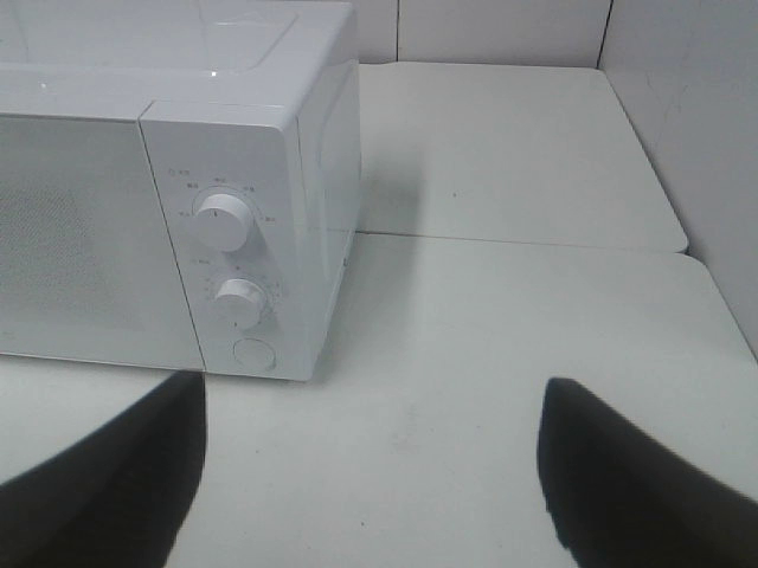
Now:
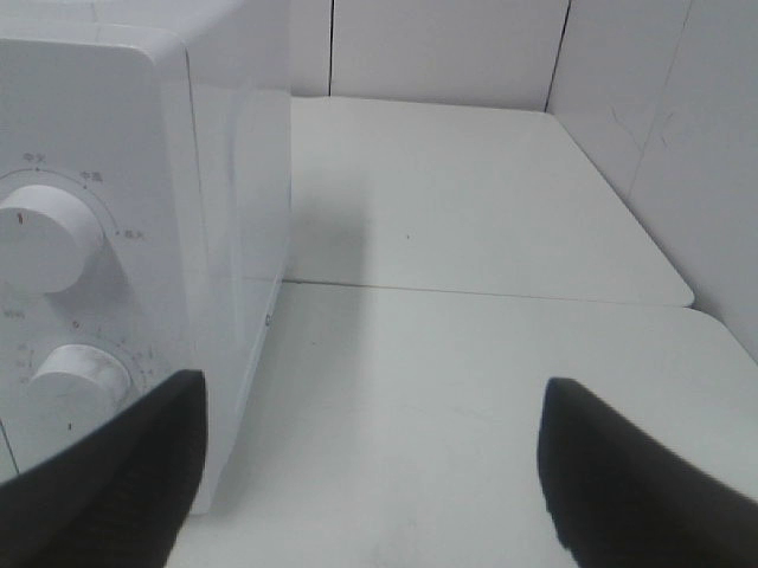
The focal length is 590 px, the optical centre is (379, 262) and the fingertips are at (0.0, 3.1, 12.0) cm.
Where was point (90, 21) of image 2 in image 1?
[244, 106]
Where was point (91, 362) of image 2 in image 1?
[246, 289]
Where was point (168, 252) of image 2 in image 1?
[288, 228]
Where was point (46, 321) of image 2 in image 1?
[221, 265]
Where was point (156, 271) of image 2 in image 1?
[281, 238]
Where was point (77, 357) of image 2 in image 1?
[238, 286]
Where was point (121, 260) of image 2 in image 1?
[263, 233]
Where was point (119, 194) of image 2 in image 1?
[262, 198]
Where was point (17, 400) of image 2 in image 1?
[204, 309]
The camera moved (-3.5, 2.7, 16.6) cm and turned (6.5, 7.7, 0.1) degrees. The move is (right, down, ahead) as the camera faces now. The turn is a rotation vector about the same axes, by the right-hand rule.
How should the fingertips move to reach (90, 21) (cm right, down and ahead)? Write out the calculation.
Same point in image 1: (244, 106)
Lens distortion: small
Corrected for the turn = (244, 106) rotated by (-6.5, -7.7, -0.1) degrees = (161, 171)
Disparity in y = 171 - 21 = 150 px
Pixels from centre = 171 - 262 = -91 px
Depth = (focal length · move down - pixels from centre · move ahead) / disparity = (590 · 2.7 - (-91) · 16.6) / 150 = (1593 - (-1510.6)) / 150 = 3103.6 / 150 = 20.7 cm
Right of the camera ≈ -10.0 cm
Down from the camera ≈ -8.4 cm
Offset = (right, down, depth) - fingertips = (-10.0, -8.4, 20.7) - (0.0, 3.1, 12.0) = (-10.0, -11.5, 8.7) cm
Would the fingertips close on that exact spot? no
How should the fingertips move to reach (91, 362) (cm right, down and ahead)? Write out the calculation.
Same point in image 1: (246, 289)
Lens distortion: small
Corrected for the turn = (246, 289) rotated by (-6.5, -7.7, -0.1) degrees = (157, 360)
Disparity in x = 157 - 91 = 66 px
Pixels from centre = 157 - 379 = -222 px
Depth = (focal length · move right - pixels from centre · move ahead) / disparity = (590 · (-3.5) - (-222) · 16.6) / 66 = (-2065 - (-3685.2)) / 66 = 1620.2 / 66 = 24.5 cm
Right of the camera ≈ -11.8 cm
Down from the camera ≈ 4.1 cm
Offset = (right, down, depth) - fingertips = (-11.8, 4.1, 24.5) - (0.0, 3.1, 12.0) = (-11.8, 1.0, 12.5) cm
Would the fingertips close on that exact spot? no
